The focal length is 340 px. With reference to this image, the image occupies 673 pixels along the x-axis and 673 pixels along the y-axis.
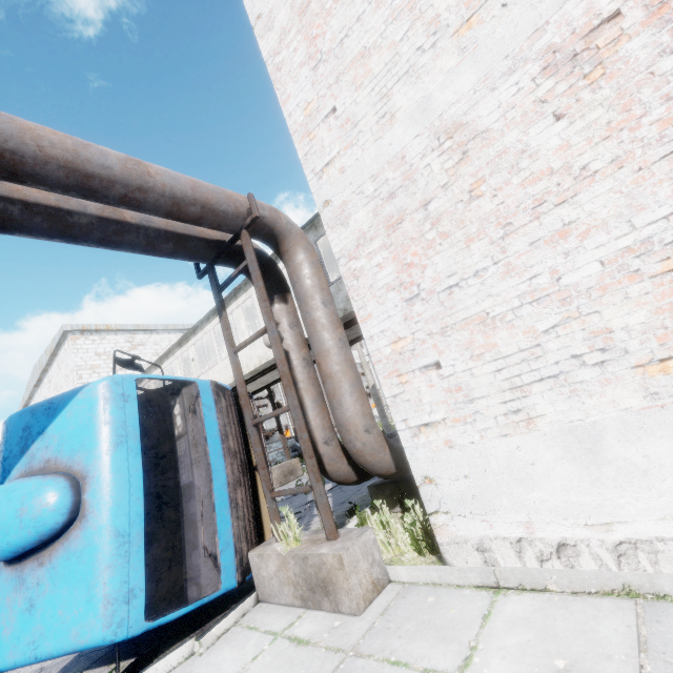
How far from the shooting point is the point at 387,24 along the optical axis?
3.81 m

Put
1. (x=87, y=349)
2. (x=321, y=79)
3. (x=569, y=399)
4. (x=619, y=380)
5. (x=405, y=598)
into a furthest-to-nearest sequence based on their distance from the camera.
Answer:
(x=87, y=349) > (x=321, y=79) > (x=405, y=598) > (x=569, y=399) > (x=619, y=380)

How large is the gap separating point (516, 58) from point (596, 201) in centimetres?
151

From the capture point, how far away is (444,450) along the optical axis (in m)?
3.52

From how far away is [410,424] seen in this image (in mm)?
3760

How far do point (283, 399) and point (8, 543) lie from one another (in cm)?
2420

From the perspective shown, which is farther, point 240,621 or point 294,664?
point 240,621

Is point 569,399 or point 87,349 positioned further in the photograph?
point 87,349

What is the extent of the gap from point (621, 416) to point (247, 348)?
11261 millimetres

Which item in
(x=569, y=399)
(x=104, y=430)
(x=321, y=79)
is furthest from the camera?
(x=321, y=79)

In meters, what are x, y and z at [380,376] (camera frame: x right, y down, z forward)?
(0.52, 0.48, 4.00)

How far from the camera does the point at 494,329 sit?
3168 mm

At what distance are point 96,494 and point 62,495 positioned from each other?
30 cm

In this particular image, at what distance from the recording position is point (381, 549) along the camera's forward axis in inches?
172

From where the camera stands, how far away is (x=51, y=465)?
394 centimetres

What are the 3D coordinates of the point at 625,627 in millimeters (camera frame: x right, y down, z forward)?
(1898, 1912, 2213)

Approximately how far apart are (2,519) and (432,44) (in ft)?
21.9

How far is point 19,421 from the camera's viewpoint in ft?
14.1

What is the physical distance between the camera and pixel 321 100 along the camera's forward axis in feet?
14.7

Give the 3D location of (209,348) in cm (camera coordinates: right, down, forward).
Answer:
(-722, 69, 1917)

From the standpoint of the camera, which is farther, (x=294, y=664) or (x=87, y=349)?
(x=87, y=349)

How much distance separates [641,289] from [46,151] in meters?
5.14

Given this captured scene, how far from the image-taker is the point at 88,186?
3.42m
